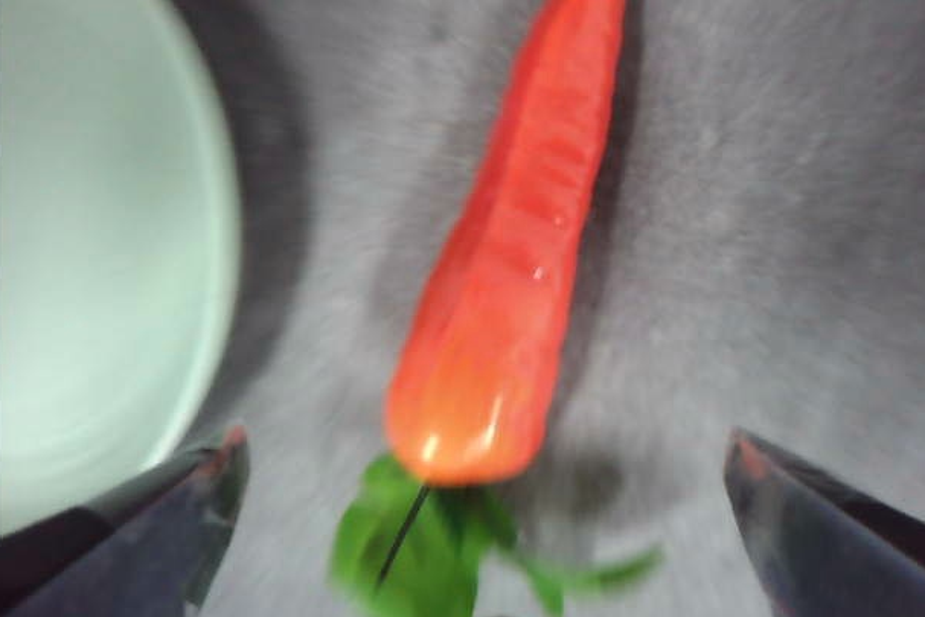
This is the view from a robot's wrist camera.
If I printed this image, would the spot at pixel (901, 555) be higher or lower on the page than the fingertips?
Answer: Lower
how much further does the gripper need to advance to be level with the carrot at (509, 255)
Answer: 4.6 cm
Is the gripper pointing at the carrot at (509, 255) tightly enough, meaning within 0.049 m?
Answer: Yes
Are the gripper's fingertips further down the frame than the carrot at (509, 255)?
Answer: Yes
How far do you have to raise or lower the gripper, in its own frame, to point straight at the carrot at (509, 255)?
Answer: 2.5 cm up
